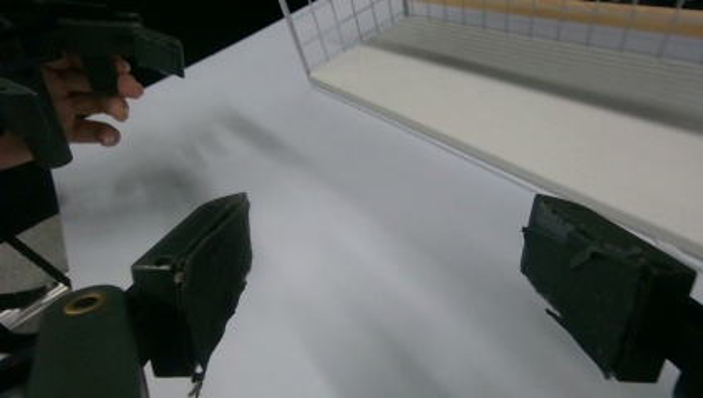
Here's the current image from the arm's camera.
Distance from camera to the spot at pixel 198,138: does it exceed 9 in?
yes
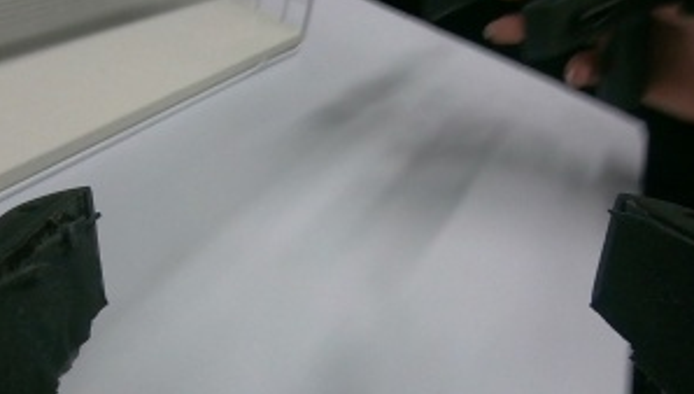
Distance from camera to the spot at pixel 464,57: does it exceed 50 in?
no
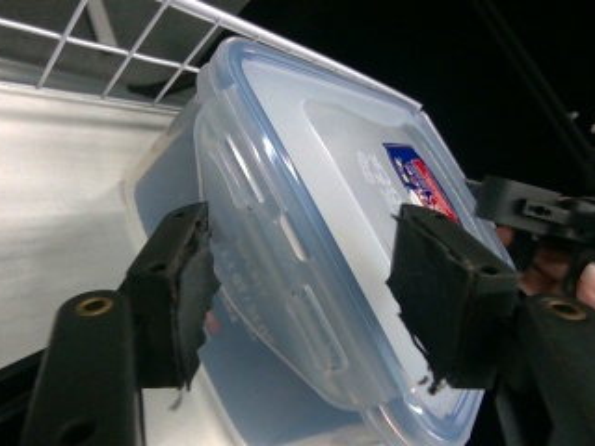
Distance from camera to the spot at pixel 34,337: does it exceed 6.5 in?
yes
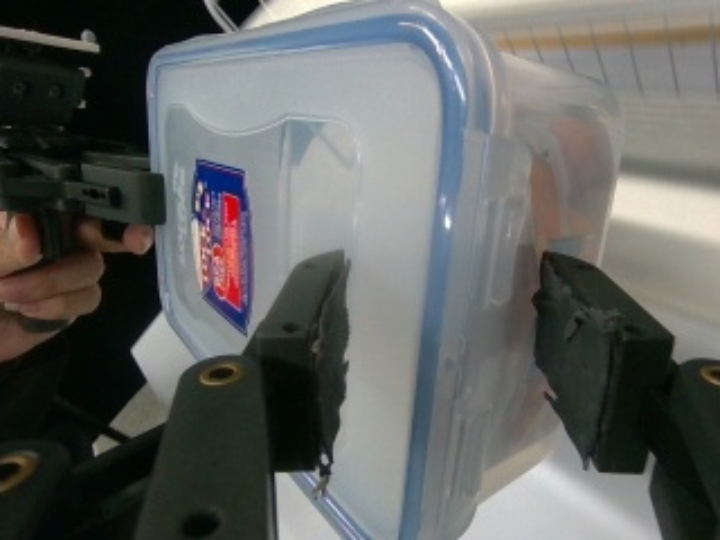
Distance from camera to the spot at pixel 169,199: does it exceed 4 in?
yes
